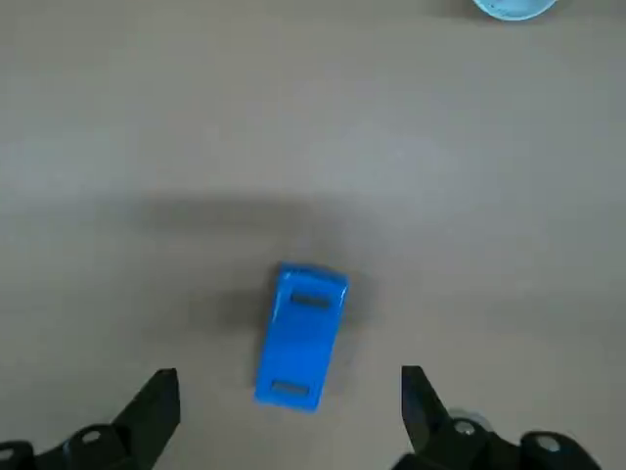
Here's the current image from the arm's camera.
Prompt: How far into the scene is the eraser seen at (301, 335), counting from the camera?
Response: Estimated at 11.4 in.

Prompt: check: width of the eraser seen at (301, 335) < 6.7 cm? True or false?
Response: true

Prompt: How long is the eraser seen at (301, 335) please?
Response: Best guess, 4.5 in.

